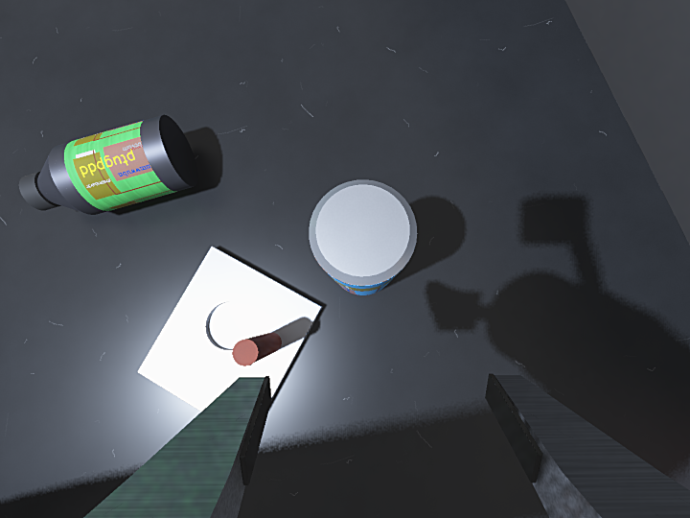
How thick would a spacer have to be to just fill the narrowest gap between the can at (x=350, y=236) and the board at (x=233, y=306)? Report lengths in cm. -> 2.3
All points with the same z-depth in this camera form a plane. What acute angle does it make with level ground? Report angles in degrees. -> 9
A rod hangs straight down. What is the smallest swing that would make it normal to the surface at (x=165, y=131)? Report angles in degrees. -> 90
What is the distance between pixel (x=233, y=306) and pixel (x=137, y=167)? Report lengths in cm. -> 13.0
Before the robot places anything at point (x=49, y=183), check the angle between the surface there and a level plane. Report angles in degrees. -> 38
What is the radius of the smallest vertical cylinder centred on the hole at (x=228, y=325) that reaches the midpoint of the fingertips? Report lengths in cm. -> 11.6
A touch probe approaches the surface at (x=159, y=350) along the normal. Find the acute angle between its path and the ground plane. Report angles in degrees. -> 90
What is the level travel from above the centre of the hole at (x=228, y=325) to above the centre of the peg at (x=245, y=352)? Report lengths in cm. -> 3.9
